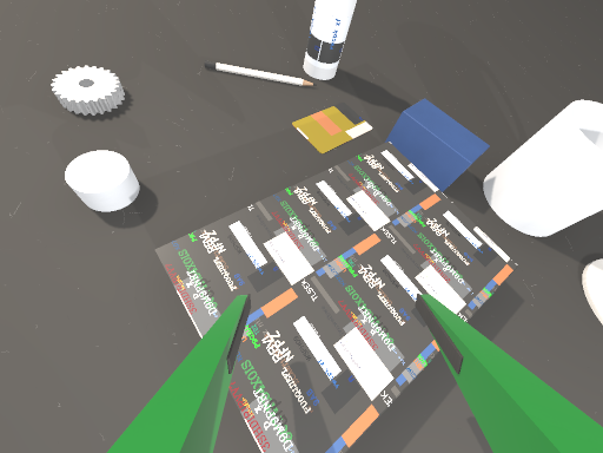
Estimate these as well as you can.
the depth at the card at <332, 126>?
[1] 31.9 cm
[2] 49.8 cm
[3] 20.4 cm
1
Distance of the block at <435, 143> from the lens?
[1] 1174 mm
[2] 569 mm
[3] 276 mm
3
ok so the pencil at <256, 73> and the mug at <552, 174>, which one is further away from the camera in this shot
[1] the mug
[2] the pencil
2
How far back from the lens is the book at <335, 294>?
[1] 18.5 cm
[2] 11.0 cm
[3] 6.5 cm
1
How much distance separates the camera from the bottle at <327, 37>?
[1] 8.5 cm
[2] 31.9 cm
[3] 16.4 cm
2
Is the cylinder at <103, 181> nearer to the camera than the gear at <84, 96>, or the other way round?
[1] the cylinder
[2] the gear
1
